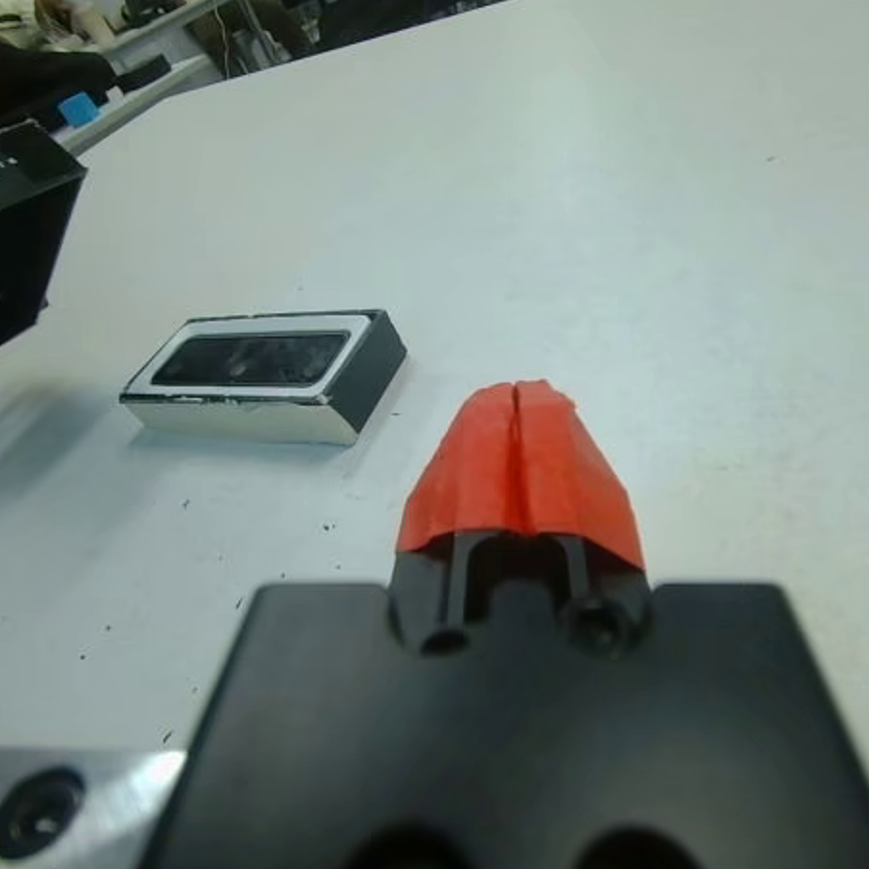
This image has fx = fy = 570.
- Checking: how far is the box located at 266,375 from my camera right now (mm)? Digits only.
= 204
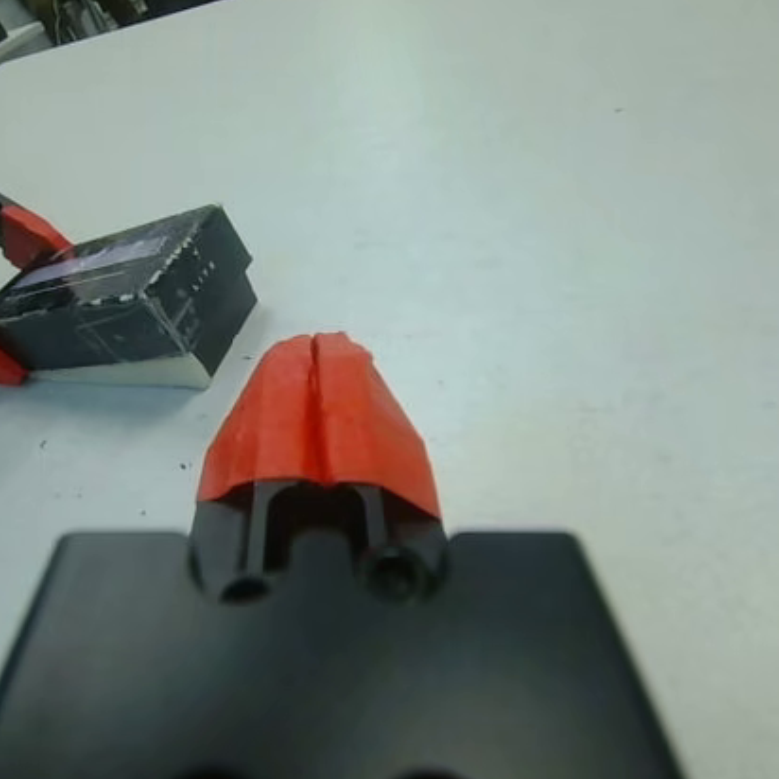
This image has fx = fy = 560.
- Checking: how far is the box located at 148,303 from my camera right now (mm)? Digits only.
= 179
